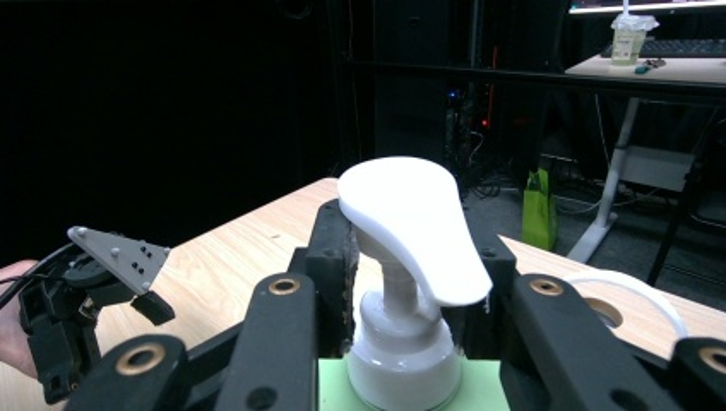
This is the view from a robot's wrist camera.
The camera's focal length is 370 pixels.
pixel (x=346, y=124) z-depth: 1655 mm
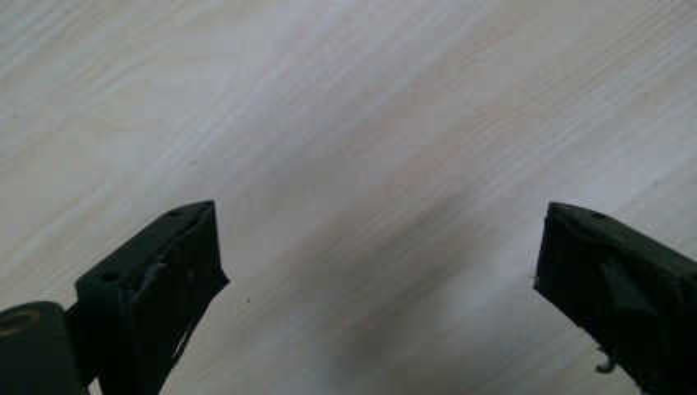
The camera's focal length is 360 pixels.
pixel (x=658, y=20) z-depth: 126 mm
